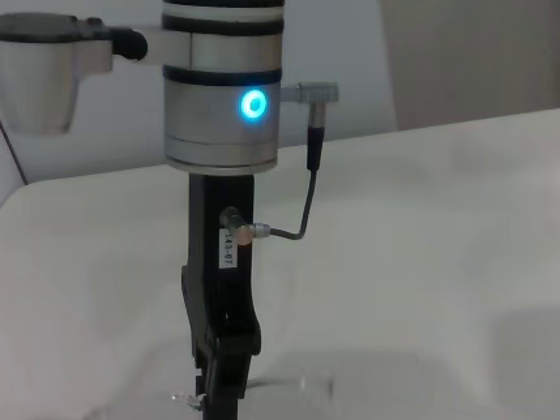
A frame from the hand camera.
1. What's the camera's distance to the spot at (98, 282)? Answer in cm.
63.7cm.
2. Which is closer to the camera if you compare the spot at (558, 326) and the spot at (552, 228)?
The spot at (558, 326).
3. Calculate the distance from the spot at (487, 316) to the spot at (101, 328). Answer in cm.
27.4cm.
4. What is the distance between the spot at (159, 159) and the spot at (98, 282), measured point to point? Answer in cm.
20.1cm.
